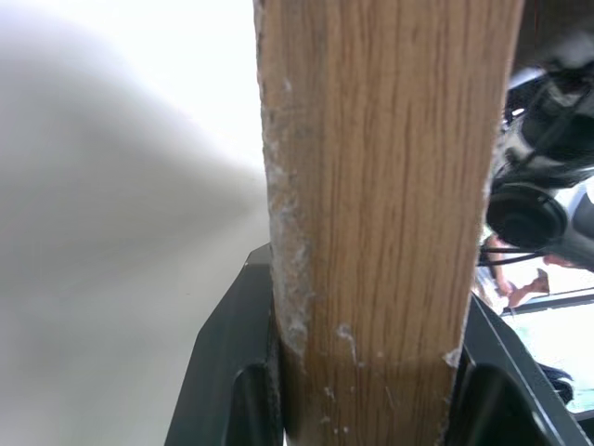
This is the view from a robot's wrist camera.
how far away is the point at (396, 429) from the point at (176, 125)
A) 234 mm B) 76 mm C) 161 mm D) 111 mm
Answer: C
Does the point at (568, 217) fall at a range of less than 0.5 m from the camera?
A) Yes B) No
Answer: A
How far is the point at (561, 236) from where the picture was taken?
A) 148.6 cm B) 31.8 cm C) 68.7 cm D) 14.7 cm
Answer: B
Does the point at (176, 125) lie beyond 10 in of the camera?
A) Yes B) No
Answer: B
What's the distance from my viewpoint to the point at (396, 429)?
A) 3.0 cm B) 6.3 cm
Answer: B
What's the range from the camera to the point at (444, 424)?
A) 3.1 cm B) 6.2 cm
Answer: B
